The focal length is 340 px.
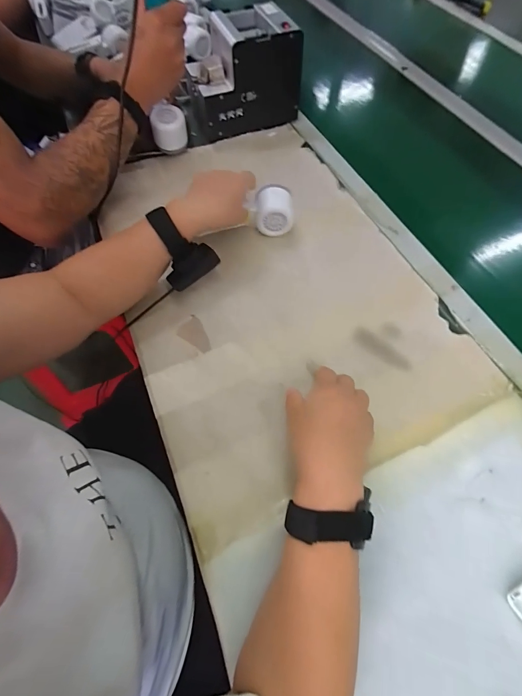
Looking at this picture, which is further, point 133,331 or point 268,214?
point 268,214

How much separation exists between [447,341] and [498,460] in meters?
0.15

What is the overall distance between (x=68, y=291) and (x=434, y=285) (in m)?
0.47

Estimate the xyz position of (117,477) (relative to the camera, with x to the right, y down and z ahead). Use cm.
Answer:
(-17.1, 15.5, 41.1)

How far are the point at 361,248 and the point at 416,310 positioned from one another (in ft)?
0.41

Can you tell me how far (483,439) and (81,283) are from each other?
47.8 centimetres

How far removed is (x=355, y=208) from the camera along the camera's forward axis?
0.56 metres

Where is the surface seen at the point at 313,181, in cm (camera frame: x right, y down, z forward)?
(9.0, -28.6, 59.3)

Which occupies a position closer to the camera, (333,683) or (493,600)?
(333,683)

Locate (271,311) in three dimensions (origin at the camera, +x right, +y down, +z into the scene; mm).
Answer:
(14, -50, 471)

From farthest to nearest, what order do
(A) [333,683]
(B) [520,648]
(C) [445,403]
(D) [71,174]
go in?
(D) [71,174], (C) [445,403], (B) [520,648], (A) [333,683]

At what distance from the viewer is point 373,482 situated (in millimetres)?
362

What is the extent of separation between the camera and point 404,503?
13.88 inches

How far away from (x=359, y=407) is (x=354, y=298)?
0.625 ft

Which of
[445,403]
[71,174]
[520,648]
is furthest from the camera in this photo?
[71,174]

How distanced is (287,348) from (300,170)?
14.08 inches

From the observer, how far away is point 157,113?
564 mm

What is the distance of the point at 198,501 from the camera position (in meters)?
0.35

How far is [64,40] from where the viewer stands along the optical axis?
75.5 centimetres

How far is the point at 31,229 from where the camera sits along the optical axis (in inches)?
17.55

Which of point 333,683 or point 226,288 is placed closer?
point 333,683

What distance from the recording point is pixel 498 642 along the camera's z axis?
0.966 ft

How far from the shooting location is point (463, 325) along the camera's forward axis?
45.5cm
